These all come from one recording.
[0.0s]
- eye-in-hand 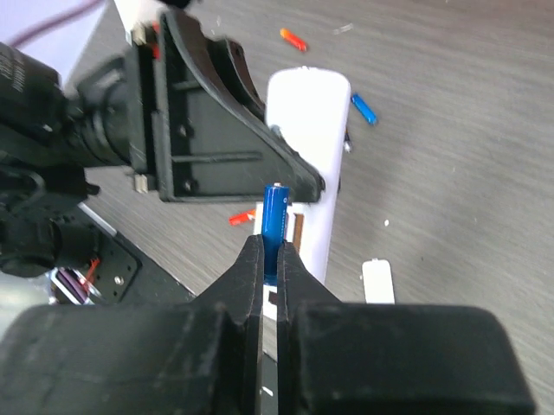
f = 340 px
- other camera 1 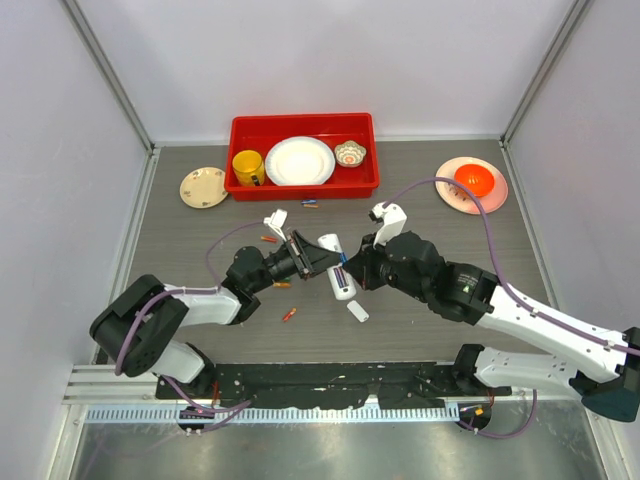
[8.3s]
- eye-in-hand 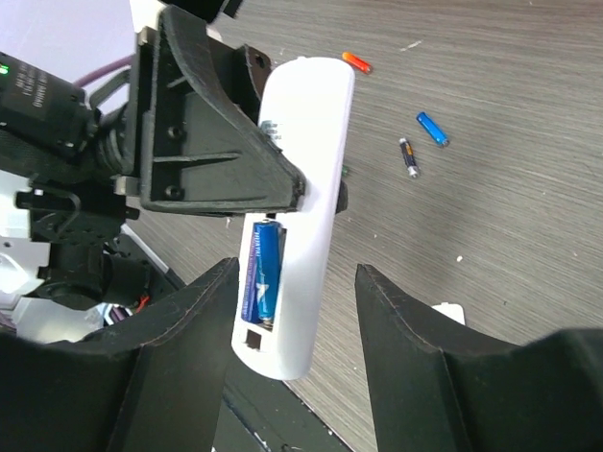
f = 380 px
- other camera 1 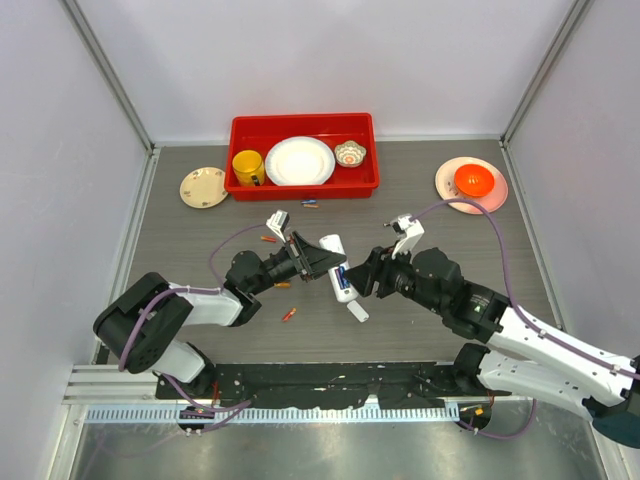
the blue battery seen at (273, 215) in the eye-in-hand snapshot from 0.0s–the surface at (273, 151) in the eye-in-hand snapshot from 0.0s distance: 5 cm
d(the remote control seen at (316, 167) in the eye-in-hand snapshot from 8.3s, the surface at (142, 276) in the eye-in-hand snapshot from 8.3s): 41 cm
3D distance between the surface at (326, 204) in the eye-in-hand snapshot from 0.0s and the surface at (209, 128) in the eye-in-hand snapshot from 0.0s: 8 cm
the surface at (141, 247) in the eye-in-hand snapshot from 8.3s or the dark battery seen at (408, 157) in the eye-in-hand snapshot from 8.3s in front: the dark battery seen at (408, 157) in the eye-in-hand snapshot from 8.3s
